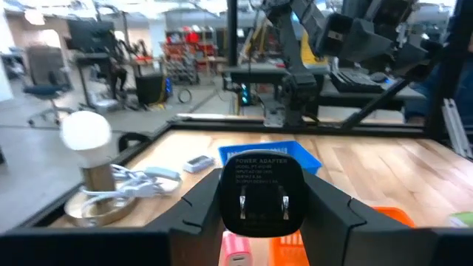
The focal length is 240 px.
Find the distance between the small black-topped round adapter at x=263, y=188 and the camera. Spell it out.
Answer: Eight centimetres
the small black-topped round adapter at x=263, y=188 how wide
Spell it out.
Answer: Three centimetres
I want to know how far the blue tray at x=290, y=147 is from the camera. Spell it out.
Answer: Forty-six centimetres
How far does the camera sit from the orange slotted plastic basket at x=286, y=246? Spell it out.
Answer: Twenty-eight centimetres
